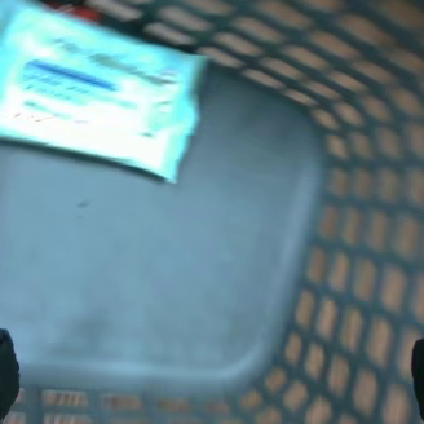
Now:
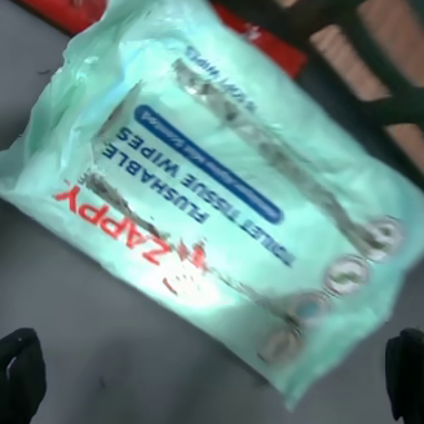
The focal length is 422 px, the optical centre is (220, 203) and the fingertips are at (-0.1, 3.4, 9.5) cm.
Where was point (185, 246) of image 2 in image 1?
[82, 118]
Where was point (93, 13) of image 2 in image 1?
out of view
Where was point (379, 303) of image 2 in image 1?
[187, 111]
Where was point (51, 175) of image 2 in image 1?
[6, 109]
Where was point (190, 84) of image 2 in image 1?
[49, 42]
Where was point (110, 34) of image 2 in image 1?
[1, 36]
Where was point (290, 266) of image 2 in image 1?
[135, 109]
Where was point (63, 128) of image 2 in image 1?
[2, 86]
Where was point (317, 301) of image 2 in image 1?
[157, 121]
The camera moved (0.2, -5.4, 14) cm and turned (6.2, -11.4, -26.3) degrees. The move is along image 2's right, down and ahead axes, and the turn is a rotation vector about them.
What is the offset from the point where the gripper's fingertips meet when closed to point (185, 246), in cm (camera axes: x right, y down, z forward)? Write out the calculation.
In image 1: (82, 118)
Lens distortion: small
With the camera's turn undone = (82, 118) rotated by (-6.2, 11.4, 26.3) degrees = (208, 135)
Disparity in y = 135 - 246 = -111 px
Pixels from centre = 135 - 203 = -68 px
Depth = (focal length * move down - pixels from centre * move ahead) / disparity = (422 * (-5.4) - (-68) * 14) / (-111) = (-2278.8 - (-952)) / (-111) = -1326.8 / (-111) = 12.0 cm
Right of the camera = (x - centre x) * depth / focal length = (185 - 220) * 12.0 / 422 = -1.0 cm
Down from the camera = (y - centre y) * depth / focal length = (246 - 203) * 12.0 / 422 = 1.2 cm
From the fingertips = (right, down, depth) - fingertips = (-1.0, 1.2, 12.0) - (-0.1, 3.4, 9.5) = (-0.9, -2.2, 2.5) cm
Between the fingers? no
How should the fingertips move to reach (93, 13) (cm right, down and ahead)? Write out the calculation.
In image 1: out of view, so can't triangulate
Depth: about 11.5 cm
Right of the camera = (x - centre x) * depth / focal length = (93 - 220) * 11.5 / 422 = -3.5 cm
Down from the camera = (y - centre y) * depth / focal length = (13 - 203) * 11.5 / 422 = -5.2 cm
From the fingertips = (right, down, depth) - fingertips = (-3.5, -5.2, 11.5) - (-0.1, 3.4, 9.5) = (-3.4, -8.6, 2.0) cm
Between the fingers? no
